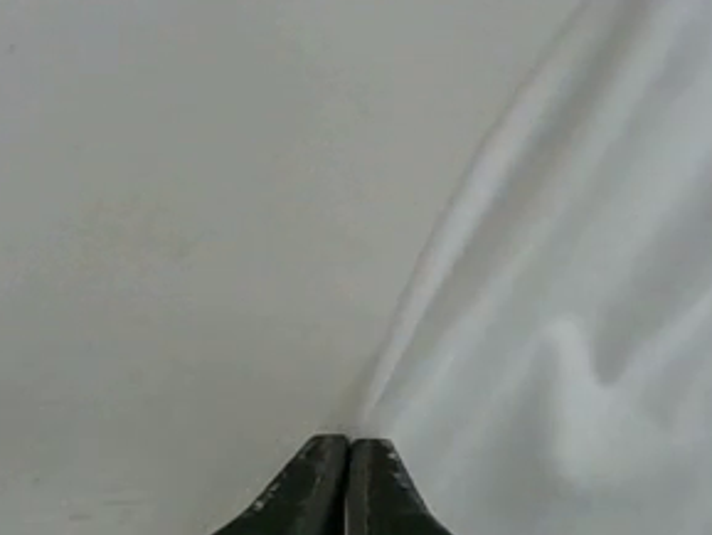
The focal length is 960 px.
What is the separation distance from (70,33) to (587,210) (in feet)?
1.132

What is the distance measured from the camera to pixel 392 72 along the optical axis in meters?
0.563

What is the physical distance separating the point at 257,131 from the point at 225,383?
0.479 feet

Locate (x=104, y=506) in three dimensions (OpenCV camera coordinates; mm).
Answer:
(-97, 92, 365)

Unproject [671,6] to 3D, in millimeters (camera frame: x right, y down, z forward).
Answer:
(74, -61, 228)

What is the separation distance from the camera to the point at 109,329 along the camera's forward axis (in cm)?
40.7

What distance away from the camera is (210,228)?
0.455 metres

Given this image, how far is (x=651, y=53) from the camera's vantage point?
22.5 cm

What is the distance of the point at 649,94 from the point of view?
22.4 centimetres

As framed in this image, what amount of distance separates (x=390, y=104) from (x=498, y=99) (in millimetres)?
78

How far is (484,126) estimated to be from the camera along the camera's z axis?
570mm

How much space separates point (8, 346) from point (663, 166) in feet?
0.891

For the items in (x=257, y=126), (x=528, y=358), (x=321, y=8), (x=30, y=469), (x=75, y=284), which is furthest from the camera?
(x=321, y=8)

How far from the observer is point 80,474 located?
0.368 metres

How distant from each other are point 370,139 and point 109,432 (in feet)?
0.738

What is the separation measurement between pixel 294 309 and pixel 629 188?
0.249 m

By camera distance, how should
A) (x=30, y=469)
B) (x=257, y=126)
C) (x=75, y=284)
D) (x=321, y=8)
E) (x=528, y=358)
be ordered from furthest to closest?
(x=321, y=8) → (x=257, y=126) → (x=75, y=284) → (x=30, y=469) → (x=528, y=358)

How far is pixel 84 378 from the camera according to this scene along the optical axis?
0.390 metres

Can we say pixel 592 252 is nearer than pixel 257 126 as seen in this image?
Yes

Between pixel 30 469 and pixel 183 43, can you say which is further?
pixel 183 43

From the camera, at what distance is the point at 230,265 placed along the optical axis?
1.471 ft

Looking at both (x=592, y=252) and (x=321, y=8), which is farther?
(x=321, y=8)

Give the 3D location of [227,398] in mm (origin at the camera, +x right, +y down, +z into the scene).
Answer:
(-55, 56, 410)
